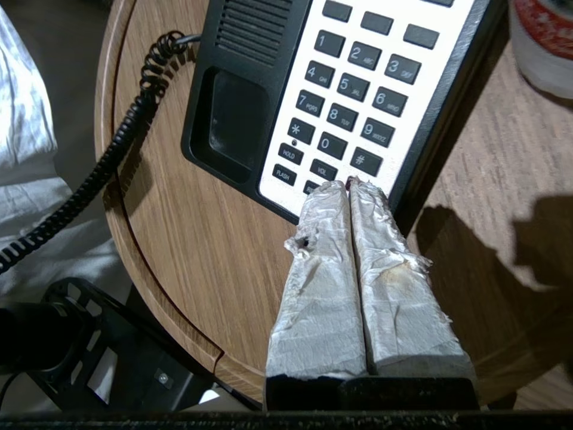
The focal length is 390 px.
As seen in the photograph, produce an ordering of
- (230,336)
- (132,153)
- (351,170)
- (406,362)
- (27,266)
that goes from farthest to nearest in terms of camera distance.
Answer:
(27,266), (132,153), (230,336), (351,170), (406,362)

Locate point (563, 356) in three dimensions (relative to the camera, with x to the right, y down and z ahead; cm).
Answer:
(13.2, 6.8, 17.2)

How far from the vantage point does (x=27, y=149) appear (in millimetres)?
492

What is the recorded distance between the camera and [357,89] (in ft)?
0.607

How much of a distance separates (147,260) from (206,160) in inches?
5.03

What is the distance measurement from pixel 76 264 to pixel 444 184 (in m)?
0.632

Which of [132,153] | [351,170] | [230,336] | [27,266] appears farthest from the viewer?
[27,266]

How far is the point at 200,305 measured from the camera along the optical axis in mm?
307

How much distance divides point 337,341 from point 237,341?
0.758 ft

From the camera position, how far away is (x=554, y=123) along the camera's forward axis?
0.177m

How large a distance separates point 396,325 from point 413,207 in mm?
151

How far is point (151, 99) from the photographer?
315 mm

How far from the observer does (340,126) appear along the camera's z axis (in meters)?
0.193

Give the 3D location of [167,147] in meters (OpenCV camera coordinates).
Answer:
(-0.096, -0.054, 0.317)

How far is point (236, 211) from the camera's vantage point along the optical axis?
28.4 cm

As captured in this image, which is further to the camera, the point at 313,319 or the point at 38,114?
the point at 38,114

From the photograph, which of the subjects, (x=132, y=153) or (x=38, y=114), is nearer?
(x=132, y=153)

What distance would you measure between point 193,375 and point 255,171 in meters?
0.327

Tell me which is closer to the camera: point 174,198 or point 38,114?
point 174,198

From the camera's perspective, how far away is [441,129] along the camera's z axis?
174mm

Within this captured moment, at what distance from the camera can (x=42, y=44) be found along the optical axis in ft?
1.517

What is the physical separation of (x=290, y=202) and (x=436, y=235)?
0.277 feet

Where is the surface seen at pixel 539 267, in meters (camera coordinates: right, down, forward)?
(0.128, 0.027, 0.183)
